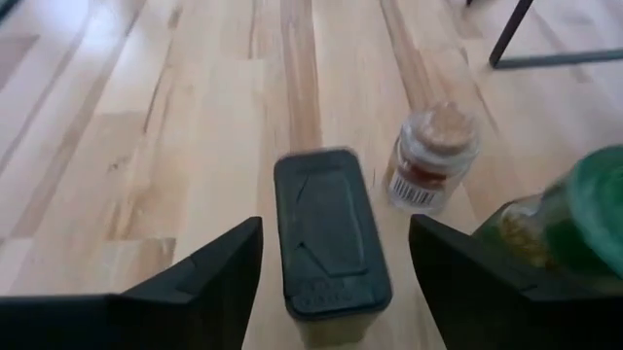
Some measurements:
If this photo were mirrored by mistake, on which side of the green-lidded jar @ (557,227) would the lid @ (336,278) appear, right or left? Answer: Right
Would a small leftward step of the gripper, as seen by the wrist camera, shrink its side-to-side gap to the green-lidded jar @ (557,227)? Answer: No
